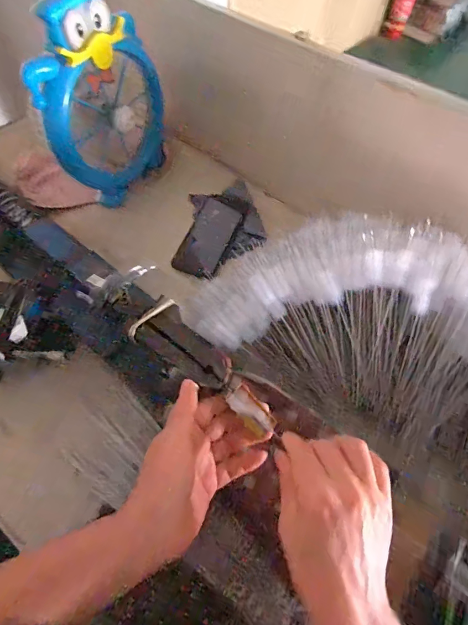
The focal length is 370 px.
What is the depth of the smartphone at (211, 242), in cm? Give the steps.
Edge pixels: (224, 201), (187, 274)
Physical size across the view ≈ 14.0 cm
Size in pixels = √((224 - 187)² + (274 - 201)²) = 82 px
Depth = focal length · physical size / size in pixels = 370 · 14.0 / 82 = 63.2 cm
